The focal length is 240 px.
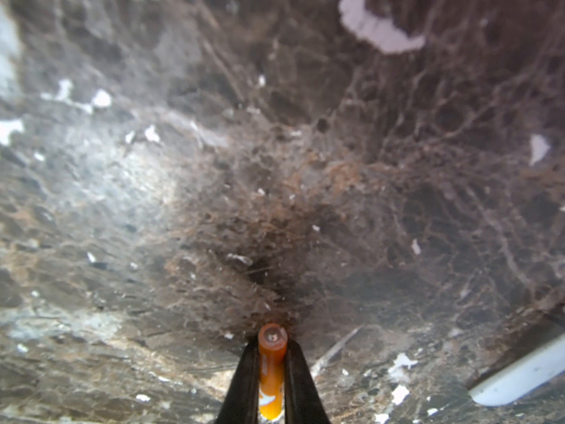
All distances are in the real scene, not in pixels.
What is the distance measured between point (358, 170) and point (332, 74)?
2.4cm

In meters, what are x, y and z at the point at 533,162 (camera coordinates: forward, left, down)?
(0.073, -0.072, -0.013)

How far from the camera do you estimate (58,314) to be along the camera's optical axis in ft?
0.249

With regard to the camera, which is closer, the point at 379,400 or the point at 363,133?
the point at 363,133

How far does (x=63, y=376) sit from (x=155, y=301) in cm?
5.6

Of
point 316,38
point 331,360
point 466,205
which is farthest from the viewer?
point 331,360

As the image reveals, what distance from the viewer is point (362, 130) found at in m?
0.063

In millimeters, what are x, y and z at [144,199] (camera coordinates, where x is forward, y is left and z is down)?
(64, 38, -3)

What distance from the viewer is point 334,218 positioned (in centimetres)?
7.3

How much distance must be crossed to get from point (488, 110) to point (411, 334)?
0.080m

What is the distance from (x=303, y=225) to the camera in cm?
7.3

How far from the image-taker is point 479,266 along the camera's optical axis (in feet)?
0.288

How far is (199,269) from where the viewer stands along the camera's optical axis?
75mm

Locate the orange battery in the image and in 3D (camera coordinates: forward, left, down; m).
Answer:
(271, 382), at (0.086, 0.004, 0.059)

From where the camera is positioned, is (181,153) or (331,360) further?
(331,360)

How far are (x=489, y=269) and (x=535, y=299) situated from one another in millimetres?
30

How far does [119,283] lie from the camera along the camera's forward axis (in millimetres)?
74

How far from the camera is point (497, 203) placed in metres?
0.078
